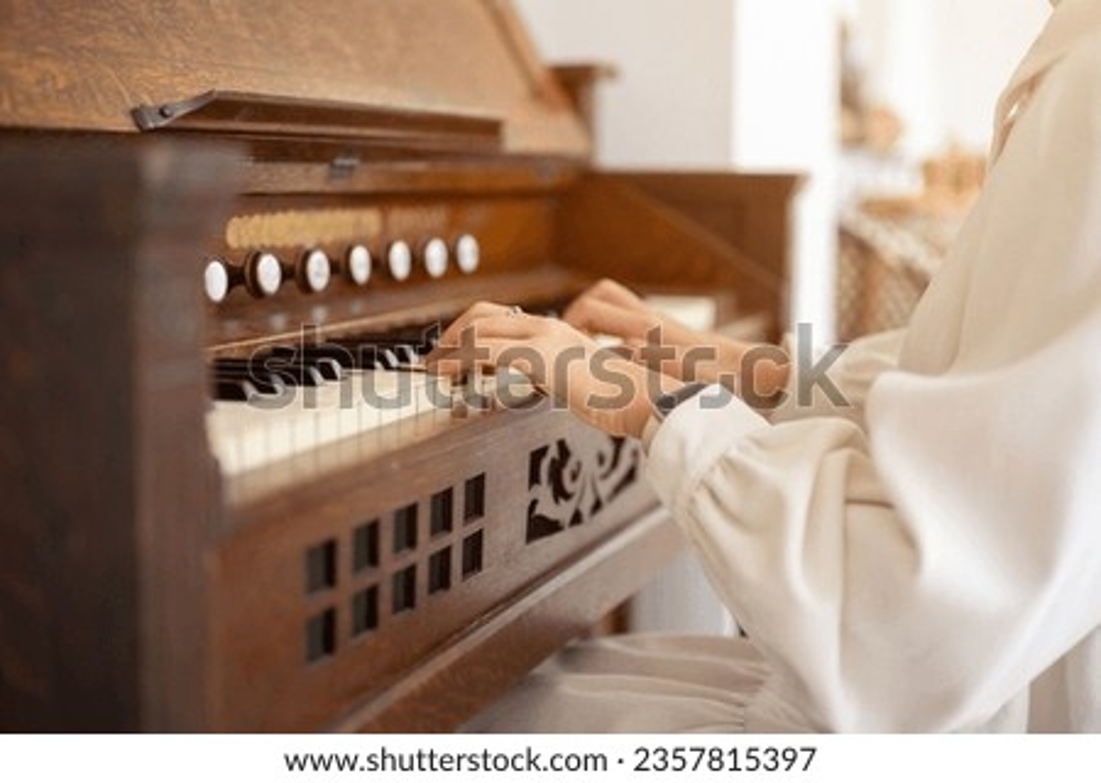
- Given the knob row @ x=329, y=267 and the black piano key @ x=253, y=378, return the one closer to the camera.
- In this photo, of the knob row @ x=329, y=267 and the black piano key @ x=253, y=378, the one closer to the camera is the black piano key.
